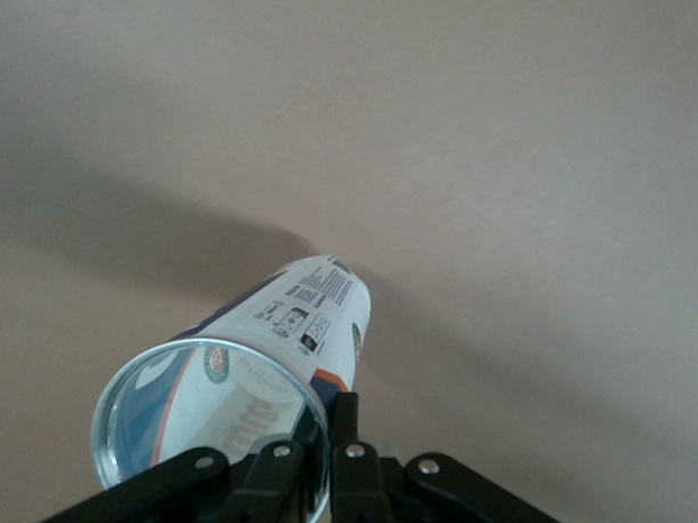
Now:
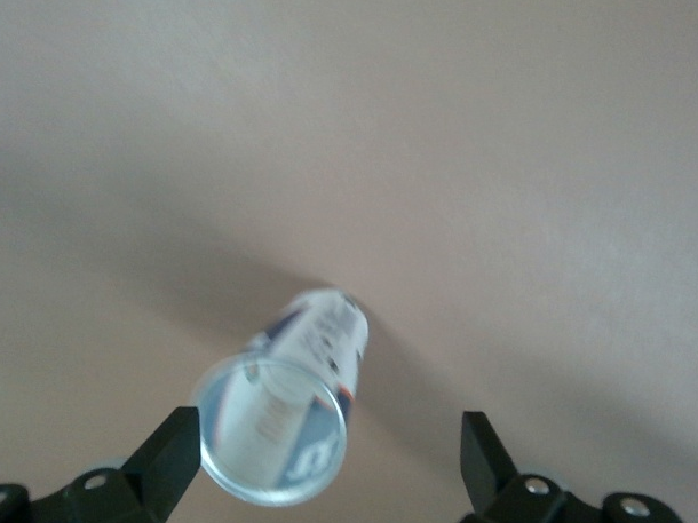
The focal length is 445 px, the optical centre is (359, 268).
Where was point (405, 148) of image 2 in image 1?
[320, 121]
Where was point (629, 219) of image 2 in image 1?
[547, 190]
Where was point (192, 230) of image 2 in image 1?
[81, 223]
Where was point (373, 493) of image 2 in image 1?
hidden
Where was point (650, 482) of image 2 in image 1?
[562, 428]
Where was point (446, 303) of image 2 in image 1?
[372, 284]
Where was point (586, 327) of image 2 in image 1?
[507, 297]
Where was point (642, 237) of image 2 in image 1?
[558, 207]
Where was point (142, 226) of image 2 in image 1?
[15, 221]
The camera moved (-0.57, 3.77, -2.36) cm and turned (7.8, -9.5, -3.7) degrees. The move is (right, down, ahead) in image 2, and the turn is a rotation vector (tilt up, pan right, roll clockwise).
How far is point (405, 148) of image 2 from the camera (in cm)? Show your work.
In image 1: (320, 121)
Lens distortion: small
Corrected for the turn = (320, 121) rotated by (-7.8, 9.5, 3.7) degrees = (401, 186)
Shift in y = 186 - 148 = 38 px
Pixels from centre = 186 - 268 = -82 px
Depth = (focal length * move down - pixels from centre * move ahead) / shift = (445 * 3.77 - (-82) * (-2.36)) / 38 = (1677.65 - 193.52) / 38 = 1484.13 / 38 = 39.1 cm
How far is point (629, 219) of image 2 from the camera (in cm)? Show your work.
In image 1: (547, 190)
Lens distortion: small
Corrected for the turn = (547, 190) rotated by (-7.8, 9.5, 3.7) degrees = (641, 263)
Shift in y = 263 - 219 = 44 px
Pixels from centre = 263 - 268 = -5 px
Depth = (focal length * move down - pixels from centre * move ahead) / shift = (445 * 3.77 - (-5) * (-2.36)) / 44 = (1677.65 - 11.8) / 44 = 1665.85 / 44 = 37.9 cm
